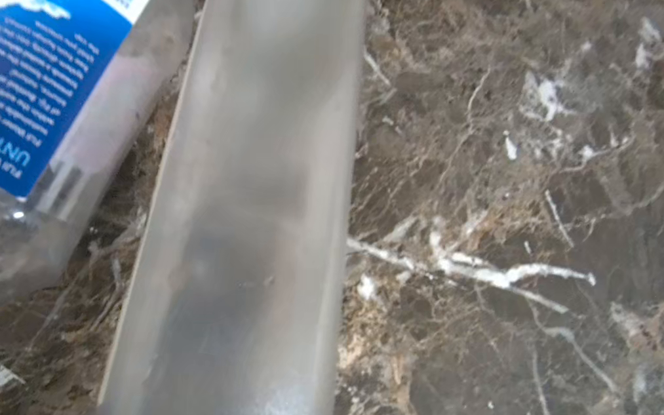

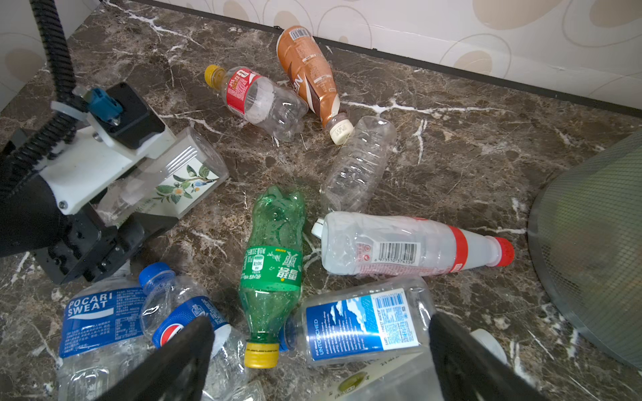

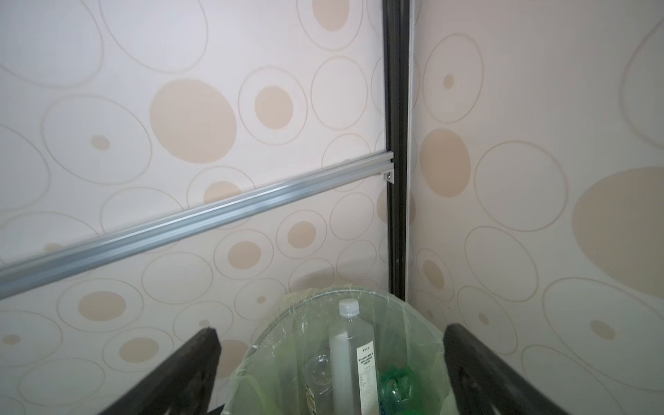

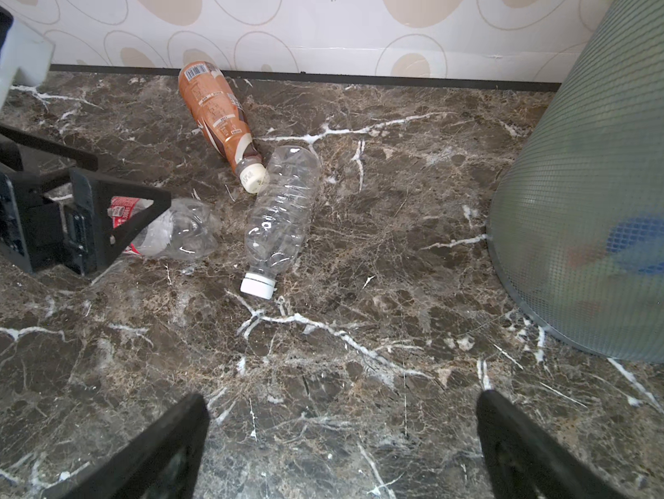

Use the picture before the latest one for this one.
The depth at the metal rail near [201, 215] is 34.3cm.
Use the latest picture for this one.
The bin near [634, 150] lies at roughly 12.9cm from the camera.
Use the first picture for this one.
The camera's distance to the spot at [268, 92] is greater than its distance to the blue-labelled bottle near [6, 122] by 4.0cm.
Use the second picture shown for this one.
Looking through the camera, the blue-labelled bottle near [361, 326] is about 19.1cm away.
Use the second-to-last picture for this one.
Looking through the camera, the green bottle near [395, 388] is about 33.4cm away.
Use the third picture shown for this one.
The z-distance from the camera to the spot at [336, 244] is 50.4cm.
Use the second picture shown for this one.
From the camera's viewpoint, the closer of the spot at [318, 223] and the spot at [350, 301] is the spot at [350, 301].
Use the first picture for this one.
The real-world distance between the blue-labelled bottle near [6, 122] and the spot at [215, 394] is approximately 7.9cm.
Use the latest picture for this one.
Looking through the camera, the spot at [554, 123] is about 19.7cm away.
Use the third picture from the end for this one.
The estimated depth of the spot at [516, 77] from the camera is 36.1cm.
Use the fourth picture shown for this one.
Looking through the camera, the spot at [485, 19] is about 33.6cm away.
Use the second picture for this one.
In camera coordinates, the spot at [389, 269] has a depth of 22.1cm.
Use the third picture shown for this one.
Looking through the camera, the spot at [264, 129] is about 36.2cm away.
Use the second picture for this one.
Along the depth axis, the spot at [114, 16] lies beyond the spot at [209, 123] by 9.5cm.
